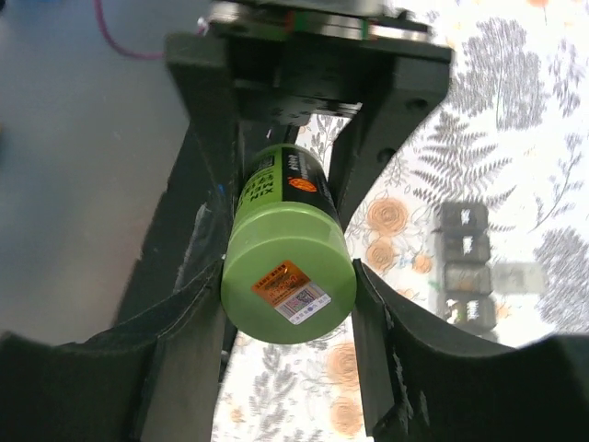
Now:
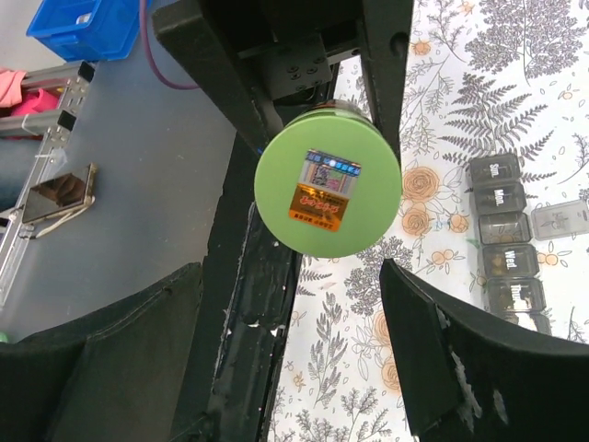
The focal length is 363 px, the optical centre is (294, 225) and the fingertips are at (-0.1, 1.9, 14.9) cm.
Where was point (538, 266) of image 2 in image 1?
[495, 319]
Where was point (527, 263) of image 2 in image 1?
[484, 314]
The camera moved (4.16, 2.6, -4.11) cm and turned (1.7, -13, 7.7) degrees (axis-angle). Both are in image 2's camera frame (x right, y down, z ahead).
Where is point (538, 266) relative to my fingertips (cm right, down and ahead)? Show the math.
Same point in image 1: (495, 319)
Lens distortion: small
With the camera's turn undone = (495, 319) rotated by (-1.7, 13, -7.7) degrees = (638, 309)
Shift in x = 638 - 538 = 100 px
Pixels from centre = 638 - 294 = 344 px
Depth = (focal length · move right - pixels from centre · move ahead) / shift = (363 · 4.16 - 344 · (-4.11)) / 100 = (1510.08 - (-1413.84)) / 100 = 2923.92 / 100 = 29.2 cm
Right of the camera ≈ 19.9 cm
Down from the camera ≈ 3.4 cm
Offset = (right, down, depth) - fingertips = (19.9, 3.4, 29.2) - (-0.1, 1.9, 14.9) = (20.0, 1.5, 14.3) cm
If I closed now, would that point be between the fingertips? no
